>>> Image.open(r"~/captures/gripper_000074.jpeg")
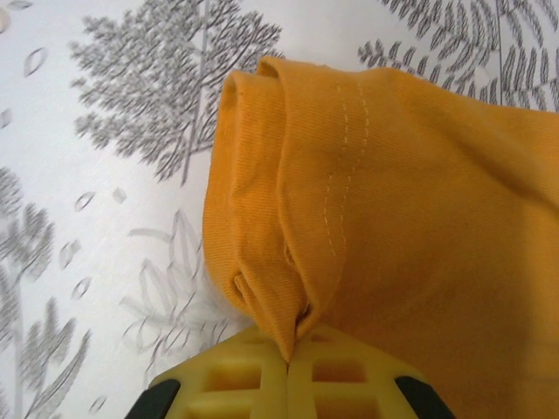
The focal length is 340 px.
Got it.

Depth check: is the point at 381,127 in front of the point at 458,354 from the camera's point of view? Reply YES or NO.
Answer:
YES
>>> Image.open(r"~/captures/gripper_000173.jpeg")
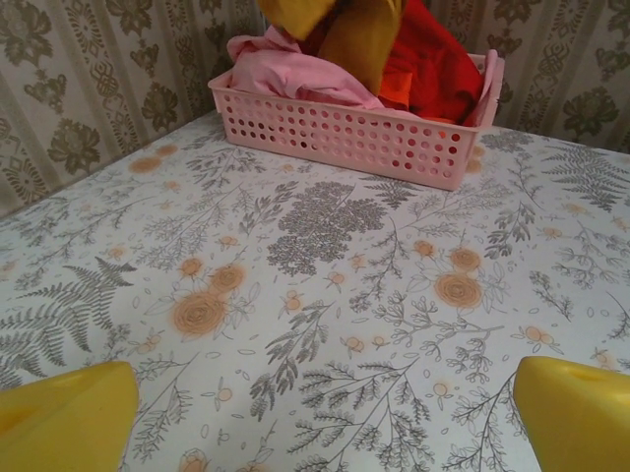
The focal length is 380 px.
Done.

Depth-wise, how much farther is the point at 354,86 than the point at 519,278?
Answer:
About 8.3 cm
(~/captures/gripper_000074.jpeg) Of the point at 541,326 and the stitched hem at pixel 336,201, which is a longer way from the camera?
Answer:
The point at 541,326
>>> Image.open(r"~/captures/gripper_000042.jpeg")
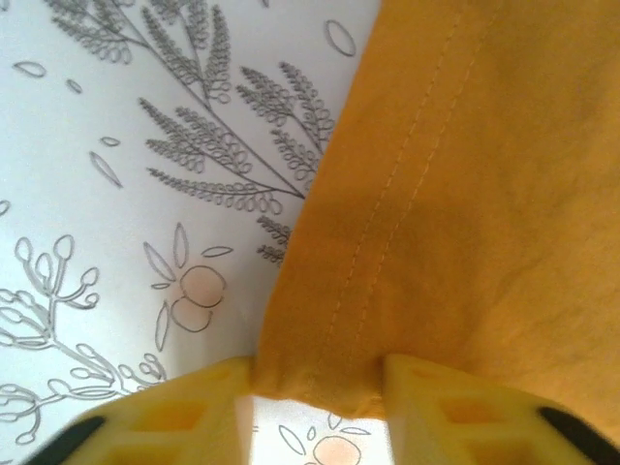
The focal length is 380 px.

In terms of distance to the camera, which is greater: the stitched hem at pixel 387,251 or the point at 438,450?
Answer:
The stitched hem at pixel 387,251
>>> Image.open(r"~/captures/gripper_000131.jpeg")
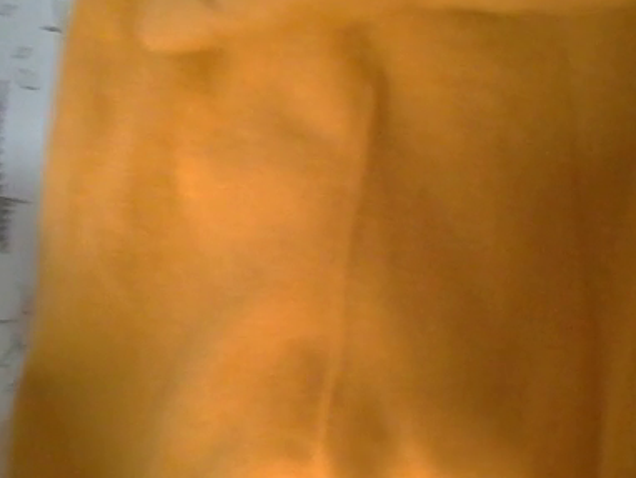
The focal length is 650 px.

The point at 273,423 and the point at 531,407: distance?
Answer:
About 5.2 cm
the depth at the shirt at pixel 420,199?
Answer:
About 12.2 cm
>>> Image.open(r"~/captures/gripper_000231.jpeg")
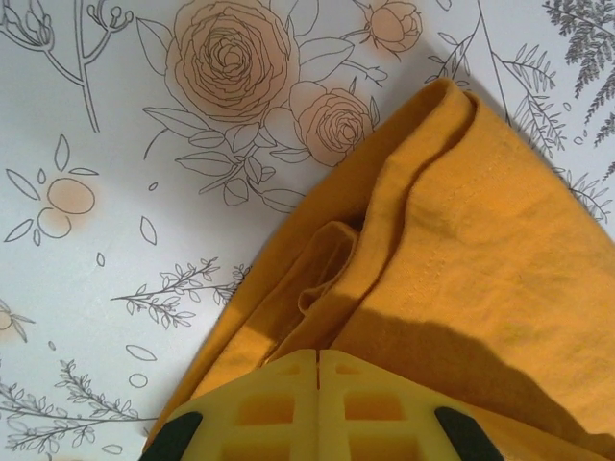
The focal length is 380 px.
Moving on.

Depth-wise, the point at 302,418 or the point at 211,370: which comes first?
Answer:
The point at 302,418
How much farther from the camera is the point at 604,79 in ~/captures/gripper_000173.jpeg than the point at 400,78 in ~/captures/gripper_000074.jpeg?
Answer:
41.8 cm
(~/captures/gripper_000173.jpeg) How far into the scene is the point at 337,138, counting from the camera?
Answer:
About 45.8 cm
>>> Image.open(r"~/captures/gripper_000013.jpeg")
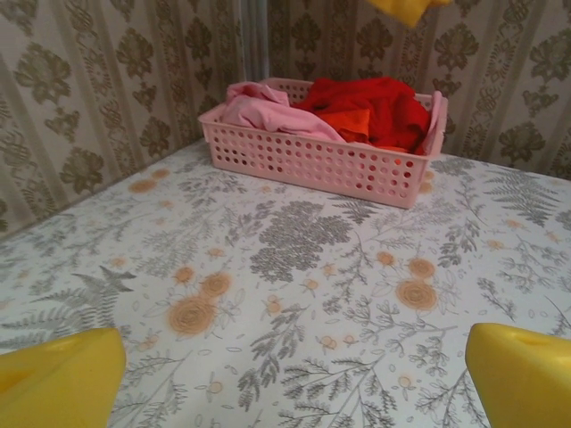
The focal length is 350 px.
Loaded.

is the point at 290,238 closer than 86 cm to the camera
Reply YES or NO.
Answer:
YES
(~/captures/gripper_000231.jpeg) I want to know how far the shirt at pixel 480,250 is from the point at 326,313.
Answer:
About 6.4 cm
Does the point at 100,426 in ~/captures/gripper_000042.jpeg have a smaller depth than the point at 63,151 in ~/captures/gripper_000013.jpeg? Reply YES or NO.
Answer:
YES
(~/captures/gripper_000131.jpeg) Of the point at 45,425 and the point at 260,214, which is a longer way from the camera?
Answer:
The point at 45,425
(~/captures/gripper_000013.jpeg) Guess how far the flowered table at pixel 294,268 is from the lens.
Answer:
About 37.5 cm
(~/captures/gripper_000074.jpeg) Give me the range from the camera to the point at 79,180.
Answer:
About 9.5 cm
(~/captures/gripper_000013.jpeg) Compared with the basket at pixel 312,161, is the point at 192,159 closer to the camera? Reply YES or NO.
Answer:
NO
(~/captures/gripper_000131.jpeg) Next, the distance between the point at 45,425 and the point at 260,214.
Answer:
About 7.9 cm
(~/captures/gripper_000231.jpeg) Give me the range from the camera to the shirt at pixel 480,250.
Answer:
About 13.8 cm
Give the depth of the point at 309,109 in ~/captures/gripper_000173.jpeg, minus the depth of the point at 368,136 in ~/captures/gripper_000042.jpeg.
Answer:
37.3 cm
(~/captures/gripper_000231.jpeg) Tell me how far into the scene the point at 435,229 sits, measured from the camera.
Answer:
About 12.7 cm
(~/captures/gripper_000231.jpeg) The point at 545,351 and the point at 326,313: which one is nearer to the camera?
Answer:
The point at 326,313
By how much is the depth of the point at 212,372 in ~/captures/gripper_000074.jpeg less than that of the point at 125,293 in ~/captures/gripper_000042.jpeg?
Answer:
2.0 cm
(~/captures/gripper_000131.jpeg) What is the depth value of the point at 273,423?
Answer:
About 13.3 cm
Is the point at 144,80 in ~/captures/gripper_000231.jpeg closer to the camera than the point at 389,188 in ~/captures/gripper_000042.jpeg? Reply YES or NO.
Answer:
NO
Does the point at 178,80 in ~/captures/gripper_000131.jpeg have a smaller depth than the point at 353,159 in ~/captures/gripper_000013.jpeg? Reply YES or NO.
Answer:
YES
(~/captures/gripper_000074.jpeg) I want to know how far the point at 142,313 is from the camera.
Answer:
About 9.9 cm
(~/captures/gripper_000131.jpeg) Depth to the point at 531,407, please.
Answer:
About 11.0 cm
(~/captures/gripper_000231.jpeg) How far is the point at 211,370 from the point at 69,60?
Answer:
About 10.8 cm
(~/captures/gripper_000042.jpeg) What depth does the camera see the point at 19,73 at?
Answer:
About 7.7 cm
